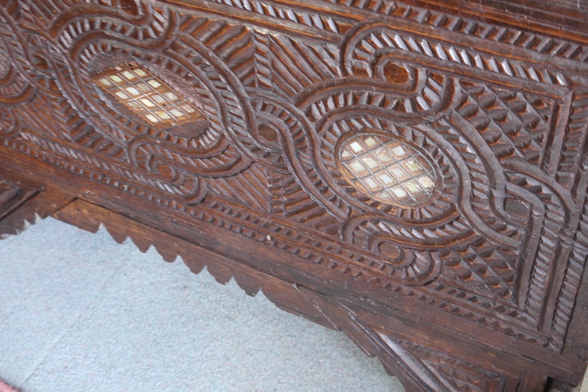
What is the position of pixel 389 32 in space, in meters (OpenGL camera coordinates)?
(0.12, 0.20, -0.96)

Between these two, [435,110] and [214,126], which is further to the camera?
[214,126]

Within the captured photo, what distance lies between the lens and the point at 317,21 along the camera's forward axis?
0.99 m

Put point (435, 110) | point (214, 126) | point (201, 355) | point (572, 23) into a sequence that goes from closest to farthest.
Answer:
point (572, 23) < point (435, 110) < point (214, 126) < point (201, 355)

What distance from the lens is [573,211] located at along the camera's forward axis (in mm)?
1021

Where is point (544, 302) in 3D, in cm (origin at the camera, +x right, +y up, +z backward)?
(35, -15, -115)

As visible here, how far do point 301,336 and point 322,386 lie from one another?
0.13 meters

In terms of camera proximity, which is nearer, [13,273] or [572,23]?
[572,23]

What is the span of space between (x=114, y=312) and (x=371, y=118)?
95 cm

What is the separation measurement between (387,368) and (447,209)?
15.8 inches

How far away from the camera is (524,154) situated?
992 millimetres

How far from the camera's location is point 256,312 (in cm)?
178

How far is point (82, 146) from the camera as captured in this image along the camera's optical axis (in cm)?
140

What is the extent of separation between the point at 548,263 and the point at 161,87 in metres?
0.62

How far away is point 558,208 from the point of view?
1028mm

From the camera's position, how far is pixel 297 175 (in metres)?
1.19

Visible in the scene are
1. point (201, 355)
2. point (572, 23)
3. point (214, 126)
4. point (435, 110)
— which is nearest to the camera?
point (572, 23)

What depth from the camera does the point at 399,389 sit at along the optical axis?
5.38ft

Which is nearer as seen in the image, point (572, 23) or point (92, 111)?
point (572, 23)

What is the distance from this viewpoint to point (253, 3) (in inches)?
40.0

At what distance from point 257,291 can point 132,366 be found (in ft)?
1.06

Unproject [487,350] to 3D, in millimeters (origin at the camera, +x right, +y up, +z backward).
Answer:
(299, -236, -1273)

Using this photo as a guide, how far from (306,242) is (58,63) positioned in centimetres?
49
